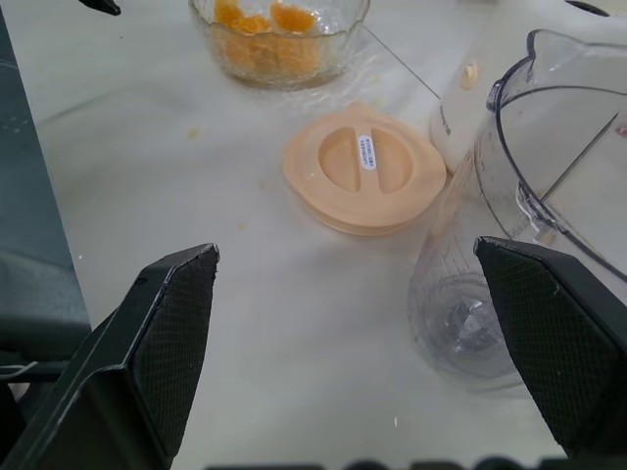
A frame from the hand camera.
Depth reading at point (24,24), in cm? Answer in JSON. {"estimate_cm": 43.6}
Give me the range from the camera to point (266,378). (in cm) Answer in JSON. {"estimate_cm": 24.9}
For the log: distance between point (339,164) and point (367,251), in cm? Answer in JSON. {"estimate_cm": 8.1}
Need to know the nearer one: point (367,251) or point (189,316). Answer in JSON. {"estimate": "point (189,316)"}
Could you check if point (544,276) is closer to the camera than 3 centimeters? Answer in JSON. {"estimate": false}
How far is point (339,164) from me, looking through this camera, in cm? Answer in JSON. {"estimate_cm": 33.3}
